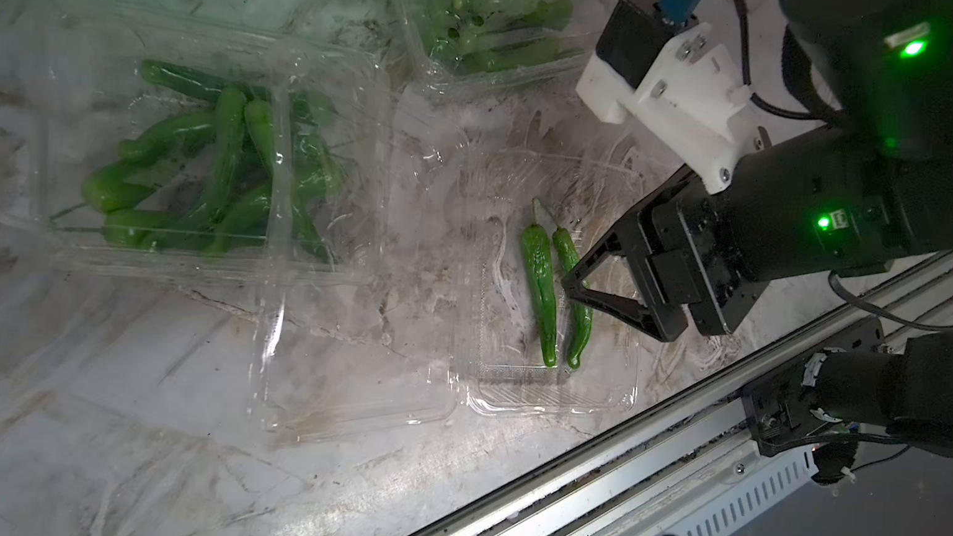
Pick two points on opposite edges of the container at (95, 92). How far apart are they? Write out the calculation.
Real span ≈ 15.9 cm
Opposite edges: (197, 276), (216, 24)
Apparent span = √((216 − 197)² + (276 − 24)²) = 253 px
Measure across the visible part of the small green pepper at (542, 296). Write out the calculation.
Real span ≈ 10.8 cm
Opposite edges: (533, 224), (551, 366)
Apparent span = √((551 − 533)² + (366 − 224)²) = 143 px
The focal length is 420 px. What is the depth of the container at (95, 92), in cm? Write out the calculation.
Depth = focal length × real span ÷ apparent span = 420 × 15.9 ÷ 253 = 26.4 cm
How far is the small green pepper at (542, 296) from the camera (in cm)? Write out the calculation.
Depth = focal length × real span ÷ apparent span = 420 × 10.8 ÷ 143 = 31.7 cm
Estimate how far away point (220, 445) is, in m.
0.28
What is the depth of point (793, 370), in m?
0.41
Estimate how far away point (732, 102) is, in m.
0.18
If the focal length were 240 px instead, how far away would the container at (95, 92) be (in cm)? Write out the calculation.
Depth = focal length × real span ÷ apparent span = 240 × 15.9 ÷ 253 = 15.1 cm
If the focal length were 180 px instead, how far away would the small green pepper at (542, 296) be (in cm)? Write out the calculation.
Depth = focal length × real span ÷ apparent span = 180 × 10.8 ÷ 143 = 13.6 cm
